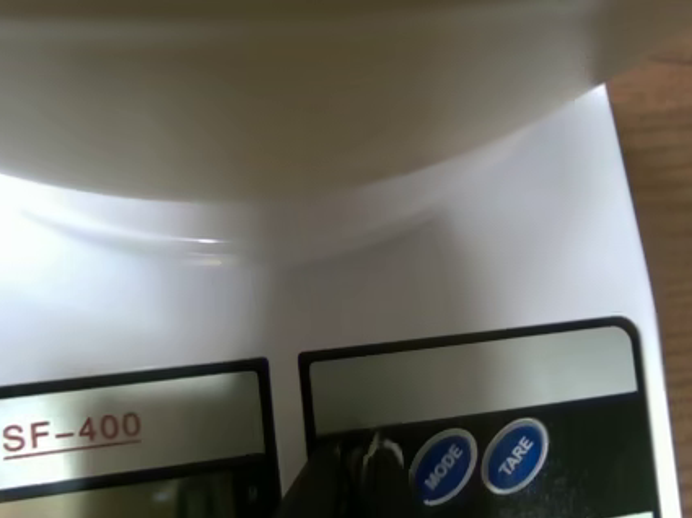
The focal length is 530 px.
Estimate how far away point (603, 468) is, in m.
0.102
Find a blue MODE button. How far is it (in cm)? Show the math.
Position in the image: (445, 458)
Edge pixels: (424, 445), (463, 484)
Apparent span = sqrt((463 - 424)^2 + (484 - 445)^2) = 55 px
Physical span: about 1.1 cm
Distance = focal length * physical span / apparent span = 530 * 1.1 / 55 = 10.6 cm
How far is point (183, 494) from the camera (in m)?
0.091
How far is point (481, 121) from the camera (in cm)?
11.1
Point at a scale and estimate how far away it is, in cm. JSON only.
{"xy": [148, 372], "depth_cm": 9.2}
